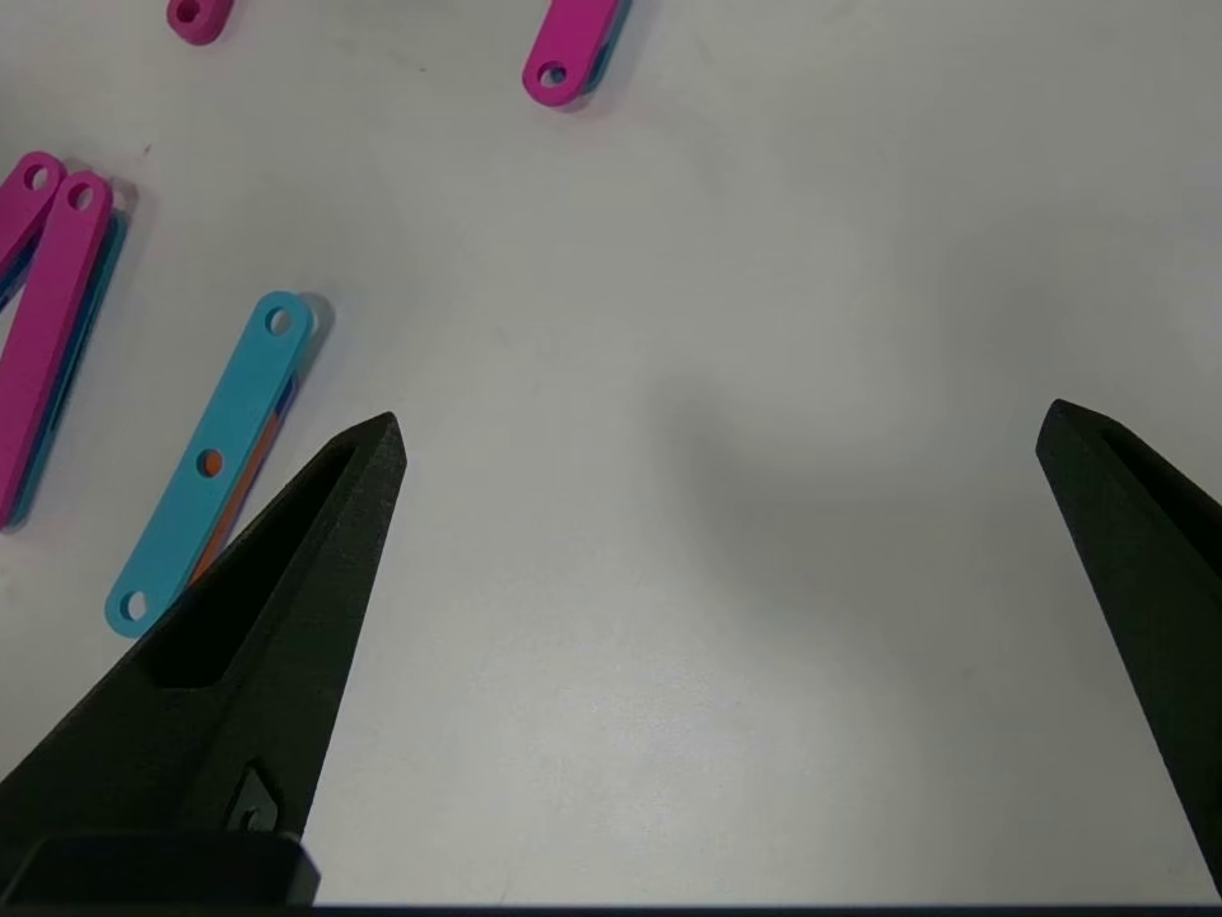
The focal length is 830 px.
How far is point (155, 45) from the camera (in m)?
0.297
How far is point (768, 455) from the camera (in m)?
0.245
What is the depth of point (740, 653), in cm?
23.9
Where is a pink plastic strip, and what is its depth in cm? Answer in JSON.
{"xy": [77, 220], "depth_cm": 27.8}
